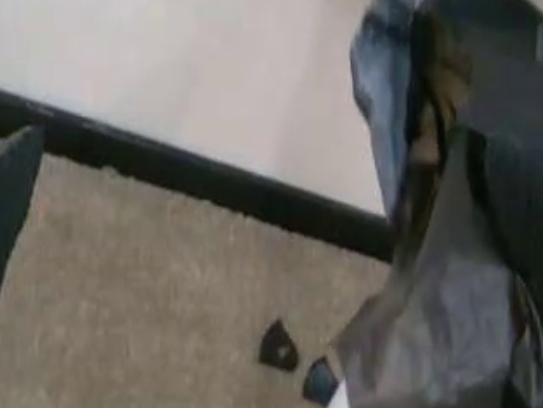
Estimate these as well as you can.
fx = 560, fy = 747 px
point column 73, row 233 camera range (centimetres): 60.9
point column 273, row 278 range from camera (centimetres): 68.1
point column 113, row 84 distance from lens (centimetres): 60.7
